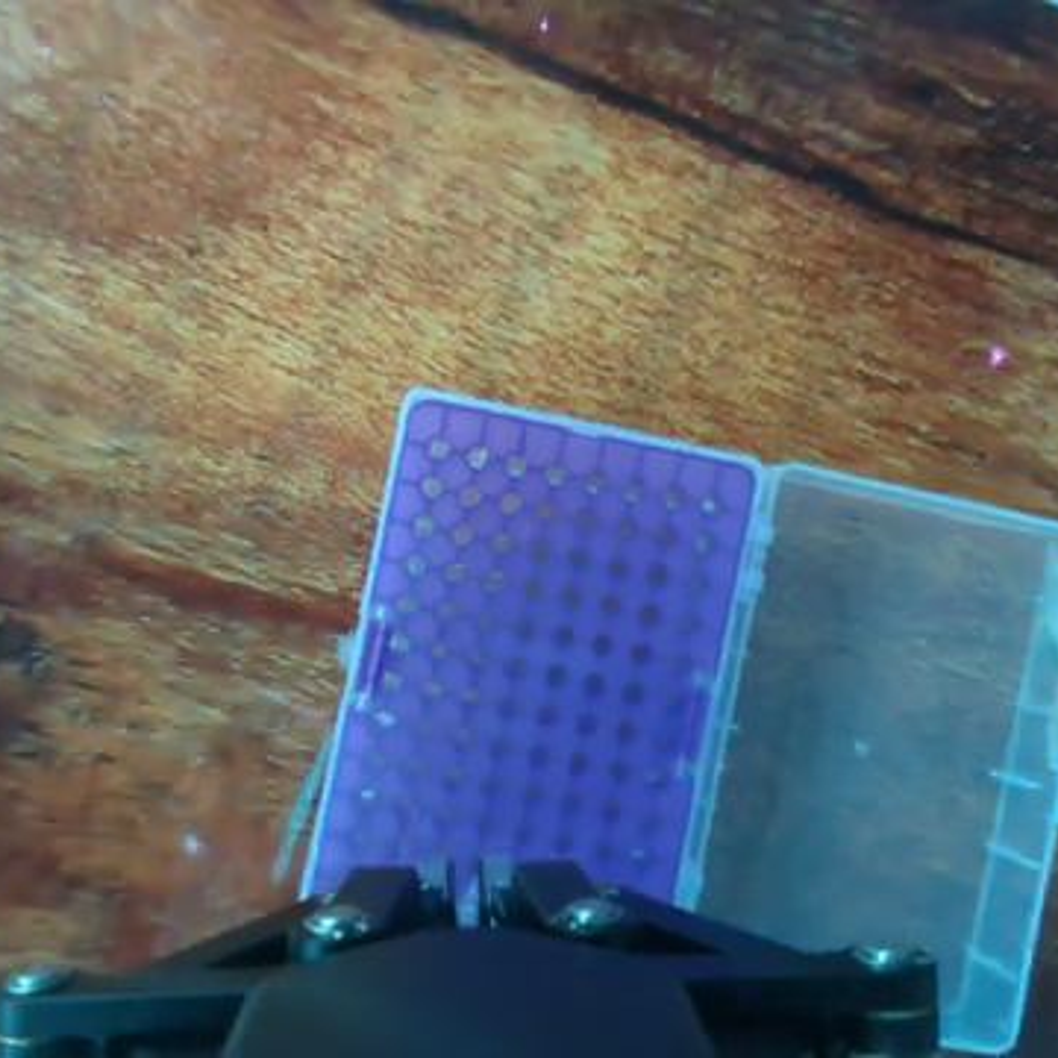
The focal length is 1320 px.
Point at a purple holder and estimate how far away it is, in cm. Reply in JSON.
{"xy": [559, 545], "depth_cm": 29.5}
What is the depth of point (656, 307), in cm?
34.2
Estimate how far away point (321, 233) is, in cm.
34.3
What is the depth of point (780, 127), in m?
0.343
